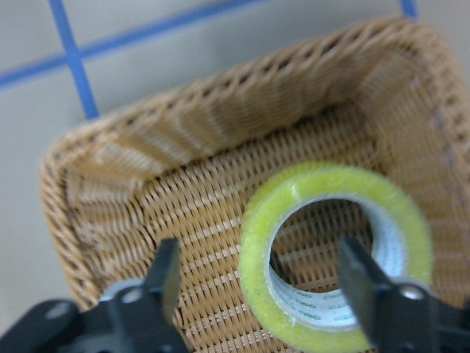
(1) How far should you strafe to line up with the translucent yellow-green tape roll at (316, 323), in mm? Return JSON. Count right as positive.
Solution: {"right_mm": 35}
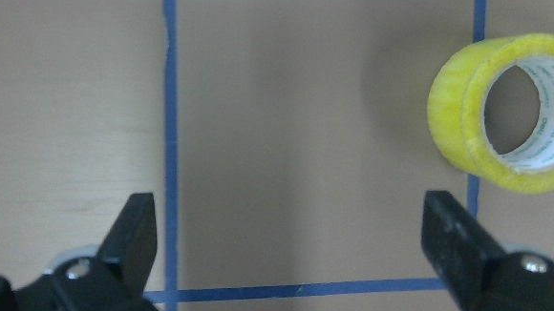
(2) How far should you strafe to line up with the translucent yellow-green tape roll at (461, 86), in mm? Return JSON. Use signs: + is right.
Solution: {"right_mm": 129}
